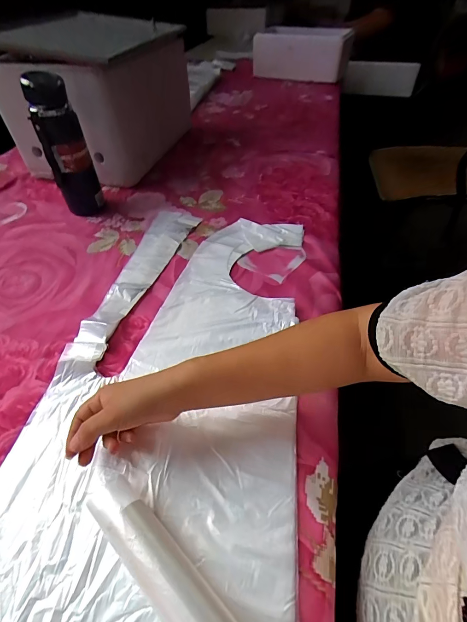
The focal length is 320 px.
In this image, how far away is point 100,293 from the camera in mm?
530

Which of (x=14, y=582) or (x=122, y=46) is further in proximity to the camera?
(x=122, y=46)

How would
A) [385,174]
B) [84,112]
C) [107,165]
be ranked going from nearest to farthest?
[84,112], [107,165], [385,174]

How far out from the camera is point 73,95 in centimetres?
57.9

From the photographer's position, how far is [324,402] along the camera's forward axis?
1.265 feet

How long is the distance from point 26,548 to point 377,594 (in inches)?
12.77

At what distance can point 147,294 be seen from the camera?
53.1cm

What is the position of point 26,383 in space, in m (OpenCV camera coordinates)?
(-0.267, 0.094, 0.418)

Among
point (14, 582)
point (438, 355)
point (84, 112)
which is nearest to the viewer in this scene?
point (438, 355)

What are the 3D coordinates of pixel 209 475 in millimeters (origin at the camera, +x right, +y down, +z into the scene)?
(-26, 175, 345)

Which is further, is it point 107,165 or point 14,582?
point 107,165

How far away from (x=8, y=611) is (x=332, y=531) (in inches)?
11.35

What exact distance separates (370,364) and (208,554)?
23.3 cm

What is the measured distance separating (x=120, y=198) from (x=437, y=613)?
0.784m

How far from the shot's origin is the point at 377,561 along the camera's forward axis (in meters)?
0.312

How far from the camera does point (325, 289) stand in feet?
1.758

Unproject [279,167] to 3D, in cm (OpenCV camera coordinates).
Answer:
(11.5, -35.7, 80.6)

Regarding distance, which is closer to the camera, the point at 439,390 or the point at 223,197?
the point at 439,390

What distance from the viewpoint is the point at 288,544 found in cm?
30.0

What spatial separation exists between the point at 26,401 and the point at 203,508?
0.254 m

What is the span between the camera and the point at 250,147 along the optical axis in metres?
0.858

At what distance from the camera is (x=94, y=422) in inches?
11.76

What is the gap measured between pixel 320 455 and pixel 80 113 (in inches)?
27.61
